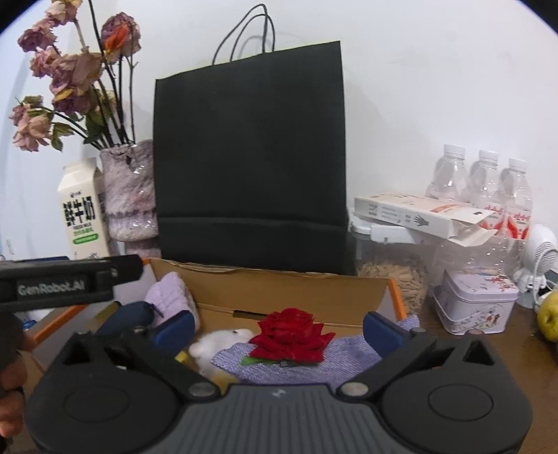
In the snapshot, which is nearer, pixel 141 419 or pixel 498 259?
pixel 141 419

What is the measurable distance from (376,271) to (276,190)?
149mm

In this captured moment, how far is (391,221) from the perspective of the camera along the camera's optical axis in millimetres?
265

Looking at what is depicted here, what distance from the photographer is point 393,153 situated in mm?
332

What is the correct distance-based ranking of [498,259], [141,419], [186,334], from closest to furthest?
[141,419] < [186,334] < [498,259]

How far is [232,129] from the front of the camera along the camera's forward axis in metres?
0.27

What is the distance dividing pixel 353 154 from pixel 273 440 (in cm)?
37.1

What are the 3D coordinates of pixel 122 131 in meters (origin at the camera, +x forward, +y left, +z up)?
(0.288, 0.222, 0.169)

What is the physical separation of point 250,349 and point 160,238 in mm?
246

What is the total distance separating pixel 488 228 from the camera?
0.910ft

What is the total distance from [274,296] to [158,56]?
48.0 cm

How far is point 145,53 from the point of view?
0.34 m

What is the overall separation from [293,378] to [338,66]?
272 mm

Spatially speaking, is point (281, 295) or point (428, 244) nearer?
point (428, 244)

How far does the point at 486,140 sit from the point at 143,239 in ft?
1.80

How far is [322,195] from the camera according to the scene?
264 mm

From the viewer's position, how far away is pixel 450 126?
0.946ft

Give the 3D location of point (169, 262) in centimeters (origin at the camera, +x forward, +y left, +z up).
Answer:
(33.5, 15.2, -1.5)

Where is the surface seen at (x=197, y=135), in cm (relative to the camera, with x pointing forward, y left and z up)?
(28.1, 10.0, 14.1)

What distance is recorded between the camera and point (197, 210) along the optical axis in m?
0.32

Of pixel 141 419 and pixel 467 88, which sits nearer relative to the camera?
pixel 141 419

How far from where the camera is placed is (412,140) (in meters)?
0.32

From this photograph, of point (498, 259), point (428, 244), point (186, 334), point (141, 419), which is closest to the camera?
point (141, 419)
